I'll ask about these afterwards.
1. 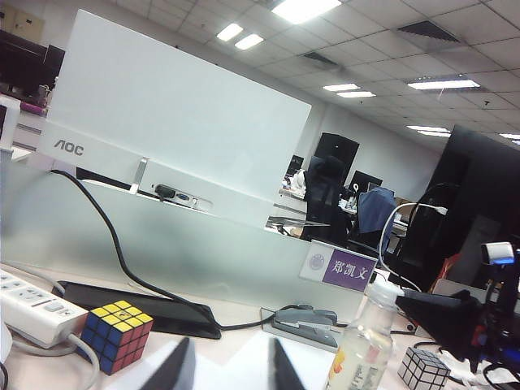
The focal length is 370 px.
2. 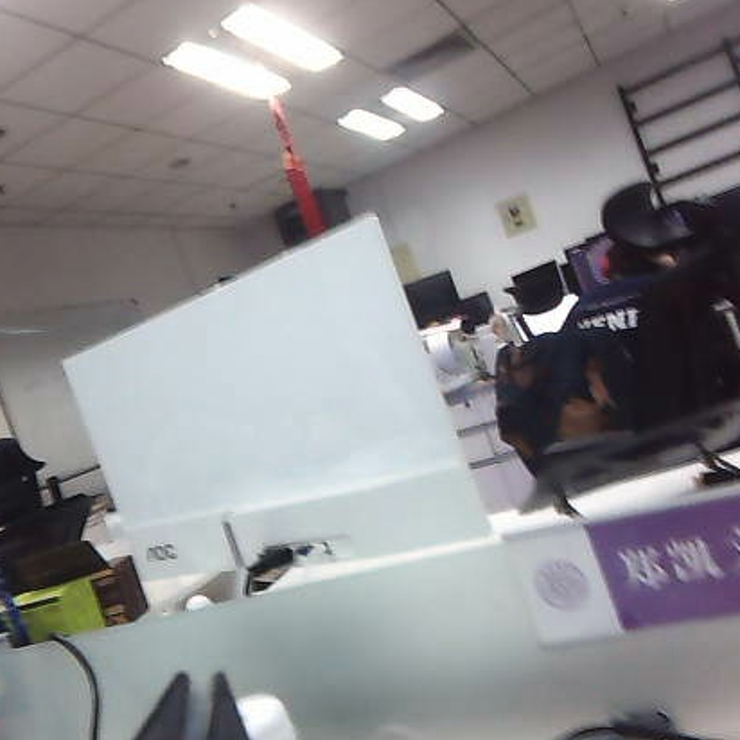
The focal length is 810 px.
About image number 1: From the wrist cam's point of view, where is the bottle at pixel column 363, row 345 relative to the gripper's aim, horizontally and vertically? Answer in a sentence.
Shift 5.1 in right and 12.5 in down.
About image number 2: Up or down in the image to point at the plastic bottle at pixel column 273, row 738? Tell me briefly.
Down.
